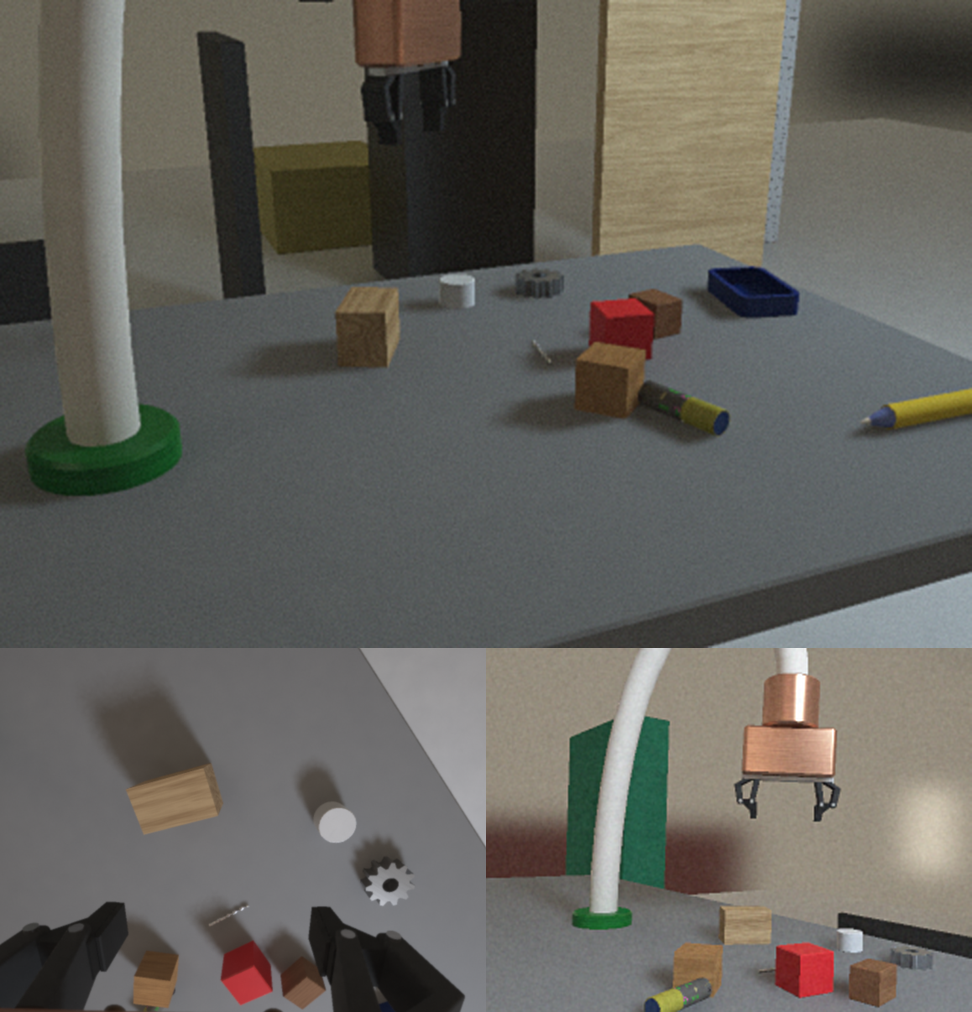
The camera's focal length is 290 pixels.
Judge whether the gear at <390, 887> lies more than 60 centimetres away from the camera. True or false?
false

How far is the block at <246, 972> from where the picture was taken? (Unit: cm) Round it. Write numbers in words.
twenty-nine centimetres

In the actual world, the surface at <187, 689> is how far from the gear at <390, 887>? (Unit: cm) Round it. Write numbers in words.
twenty-six centimetres

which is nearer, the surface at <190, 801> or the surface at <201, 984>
the surface at <190, 801>

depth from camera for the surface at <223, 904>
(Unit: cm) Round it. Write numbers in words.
thirty-one centimetres

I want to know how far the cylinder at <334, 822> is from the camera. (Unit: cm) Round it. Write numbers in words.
twenty-five centimetres

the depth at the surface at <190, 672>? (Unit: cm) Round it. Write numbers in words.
twenty-four centimetres

